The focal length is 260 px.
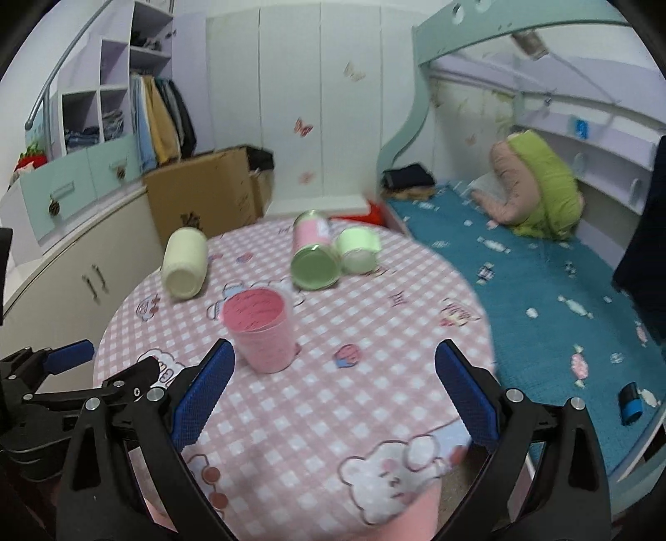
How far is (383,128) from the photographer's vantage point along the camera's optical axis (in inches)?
58.98

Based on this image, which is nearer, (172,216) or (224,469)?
(224,469)

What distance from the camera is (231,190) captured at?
3.283 ft

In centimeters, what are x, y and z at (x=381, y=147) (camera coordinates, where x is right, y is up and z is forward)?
(32.6, 82.9, 157.5)

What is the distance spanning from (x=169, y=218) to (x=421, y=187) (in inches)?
55.67

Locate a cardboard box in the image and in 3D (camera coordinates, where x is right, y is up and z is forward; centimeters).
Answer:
[204, 189], at (-54.6, 34.5, 96.2)

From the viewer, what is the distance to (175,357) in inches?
9.99

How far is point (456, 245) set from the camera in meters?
1.020

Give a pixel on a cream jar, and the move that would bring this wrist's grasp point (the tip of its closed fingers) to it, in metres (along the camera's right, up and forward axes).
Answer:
(184,262), offset (-0.208, 0.048, 0.188)

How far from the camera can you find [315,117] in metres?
1.442

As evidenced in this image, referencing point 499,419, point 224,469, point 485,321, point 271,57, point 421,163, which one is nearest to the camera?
point 499,419

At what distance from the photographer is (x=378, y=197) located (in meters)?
1.675

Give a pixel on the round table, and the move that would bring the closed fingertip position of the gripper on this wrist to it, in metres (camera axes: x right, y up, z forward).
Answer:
[400,333], offset (0.075, -0.034, 0.149)

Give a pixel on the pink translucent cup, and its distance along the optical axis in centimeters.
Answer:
(261, 329), 20.5 centimeters

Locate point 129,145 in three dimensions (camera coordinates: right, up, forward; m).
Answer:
(-0.992, 0.614, 0.843)

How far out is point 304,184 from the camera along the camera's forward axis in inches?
66.40

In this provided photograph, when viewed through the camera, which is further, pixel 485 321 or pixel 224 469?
pixel 485 321

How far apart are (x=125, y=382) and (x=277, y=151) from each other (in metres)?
1.698

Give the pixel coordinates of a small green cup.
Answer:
[357, 251]

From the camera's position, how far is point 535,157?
984mm

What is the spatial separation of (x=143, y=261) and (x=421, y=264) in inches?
45.07

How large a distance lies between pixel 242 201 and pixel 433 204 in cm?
107.9
